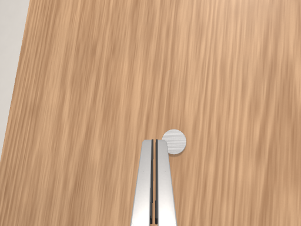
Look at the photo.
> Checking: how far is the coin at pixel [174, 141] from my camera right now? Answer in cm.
roughly 17.0 cm
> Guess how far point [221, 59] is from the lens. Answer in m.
roughly 0.171 m
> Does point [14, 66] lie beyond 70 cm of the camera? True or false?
true
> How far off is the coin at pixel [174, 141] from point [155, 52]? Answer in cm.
roughly 7.2 cm
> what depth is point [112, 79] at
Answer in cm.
roughly 19.3 cm
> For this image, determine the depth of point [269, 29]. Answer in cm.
roughly 16.5 cm
